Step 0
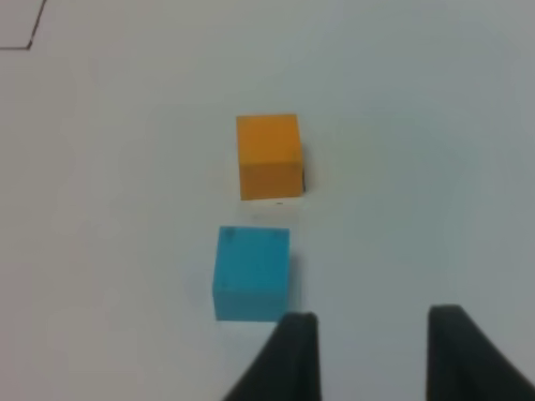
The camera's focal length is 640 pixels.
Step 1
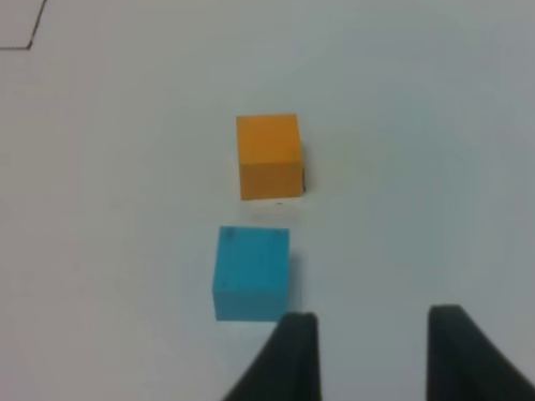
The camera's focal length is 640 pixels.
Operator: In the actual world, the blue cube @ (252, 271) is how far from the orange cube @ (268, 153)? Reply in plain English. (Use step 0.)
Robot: Close to 3.3 in.
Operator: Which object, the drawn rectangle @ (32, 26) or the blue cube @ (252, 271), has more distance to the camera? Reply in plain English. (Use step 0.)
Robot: The drawn rectangle is further away.
